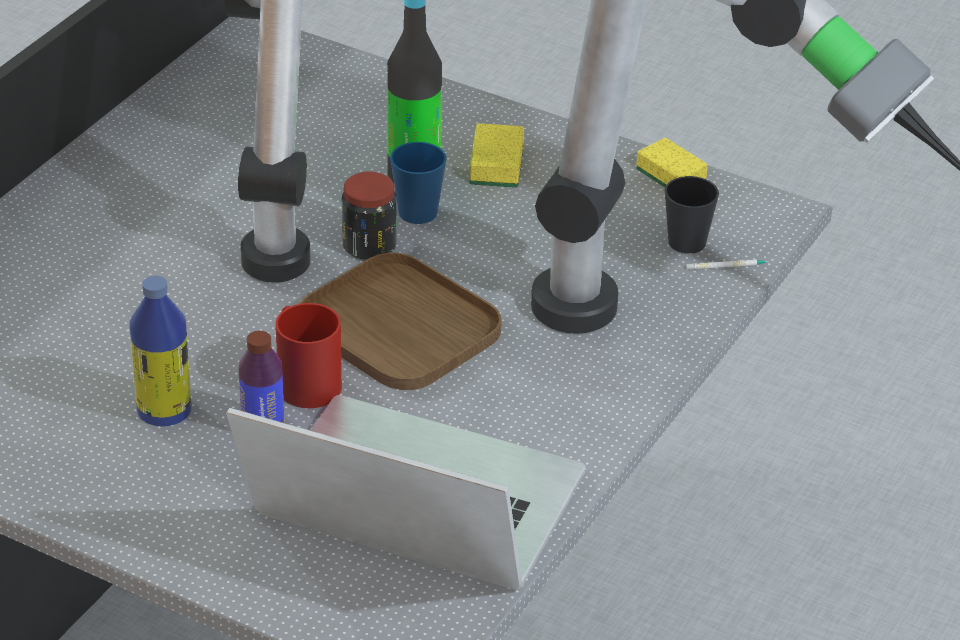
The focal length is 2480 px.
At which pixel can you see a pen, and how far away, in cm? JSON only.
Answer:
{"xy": [724, 264], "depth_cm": 339.3}

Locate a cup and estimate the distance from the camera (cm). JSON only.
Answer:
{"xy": [689, 212], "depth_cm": 336.5}

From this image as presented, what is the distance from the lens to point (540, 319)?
3.287 metres

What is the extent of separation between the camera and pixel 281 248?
333.7 centimetres

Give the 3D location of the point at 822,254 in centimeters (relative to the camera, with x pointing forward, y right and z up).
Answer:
(491.5, 67.8, 13.0)

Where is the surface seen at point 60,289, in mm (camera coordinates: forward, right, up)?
(3329, -563, 41)

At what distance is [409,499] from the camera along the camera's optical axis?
2820mm

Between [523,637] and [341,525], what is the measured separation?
3.930 feet

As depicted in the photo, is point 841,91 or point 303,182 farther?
point 303,182

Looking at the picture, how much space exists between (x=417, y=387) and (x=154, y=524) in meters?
0.404

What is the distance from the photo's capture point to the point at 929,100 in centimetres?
535.7

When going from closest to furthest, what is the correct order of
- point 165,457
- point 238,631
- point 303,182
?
point 238,631
point 165,457
point 303,182

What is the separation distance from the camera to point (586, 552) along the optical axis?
423.6 centimetres

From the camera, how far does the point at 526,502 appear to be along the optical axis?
3000mm

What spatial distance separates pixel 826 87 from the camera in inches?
212.17

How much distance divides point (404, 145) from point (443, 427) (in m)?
0.512

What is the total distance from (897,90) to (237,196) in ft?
3.323

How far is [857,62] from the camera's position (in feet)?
9.672

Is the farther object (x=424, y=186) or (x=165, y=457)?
(x=424, y=186)
